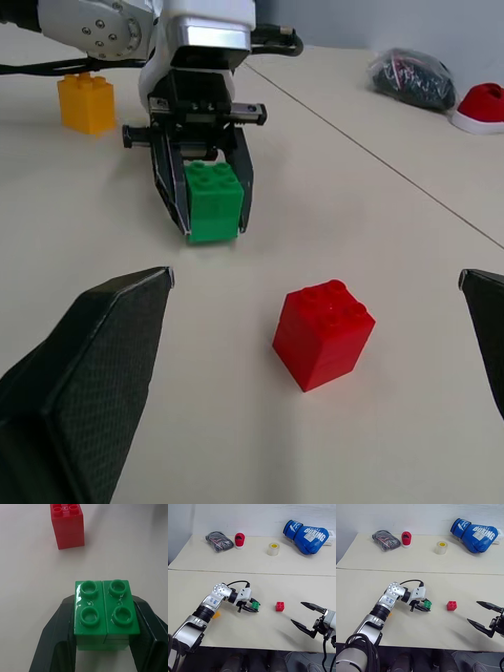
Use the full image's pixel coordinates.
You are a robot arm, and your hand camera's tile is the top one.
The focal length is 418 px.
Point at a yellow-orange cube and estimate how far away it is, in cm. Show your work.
Pixel: (85, 102)
Edges: (83, 73), (90, 133)
Size in the image = sqrt((90 - 83)**2 + (133 - 73)**2) = 60 px
Real size ~ 4.6 cm
Distance = focal length * real size / size in the image = 418 * 4.6 / 60 = 32.0 cm
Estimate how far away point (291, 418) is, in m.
0.182
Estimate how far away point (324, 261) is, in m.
0.274
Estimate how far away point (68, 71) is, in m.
0.332
